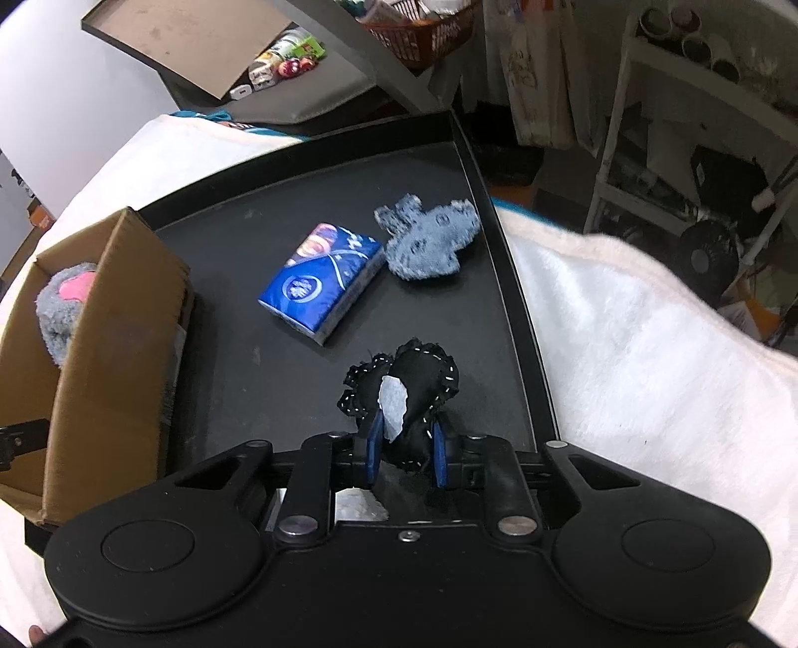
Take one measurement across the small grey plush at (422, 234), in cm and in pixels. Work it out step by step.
True size ≈ 5.8 cm
Edges: (389, 240), (480, 226)
Apparent size = √((480 − 389)² + (240 − 226)²) = 92 px
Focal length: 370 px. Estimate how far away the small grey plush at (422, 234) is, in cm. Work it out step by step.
Depth = focal length × true size ÷ apparent size = 370 × 5.8 ÷ 92 = 23.3 cm
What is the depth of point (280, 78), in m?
0.564
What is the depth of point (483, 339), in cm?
20.3
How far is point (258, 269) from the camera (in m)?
0.259
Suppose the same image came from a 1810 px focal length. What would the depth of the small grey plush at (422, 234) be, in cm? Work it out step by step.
Depth = focal length × true size ÷ apparent size = 1810 × 5.8 ÷ 92 = 114.1 cm
